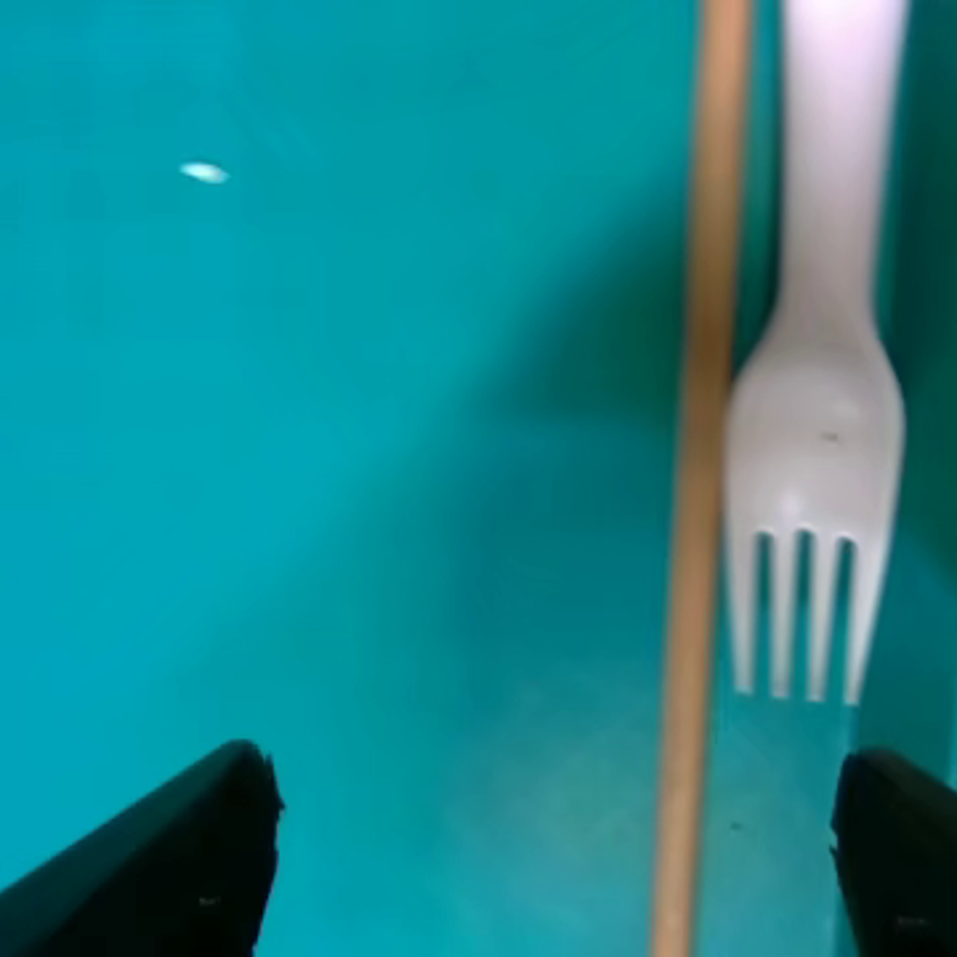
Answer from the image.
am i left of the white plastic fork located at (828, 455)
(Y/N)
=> Y
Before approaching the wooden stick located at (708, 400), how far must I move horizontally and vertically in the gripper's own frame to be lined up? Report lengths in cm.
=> right 2.4, up 2.5
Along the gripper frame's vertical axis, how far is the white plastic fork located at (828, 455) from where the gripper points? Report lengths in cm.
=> up 2.0
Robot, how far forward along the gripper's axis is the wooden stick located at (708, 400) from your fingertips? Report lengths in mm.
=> 57
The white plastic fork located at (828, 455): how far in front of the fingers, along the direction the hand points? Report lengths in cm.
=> 4.7
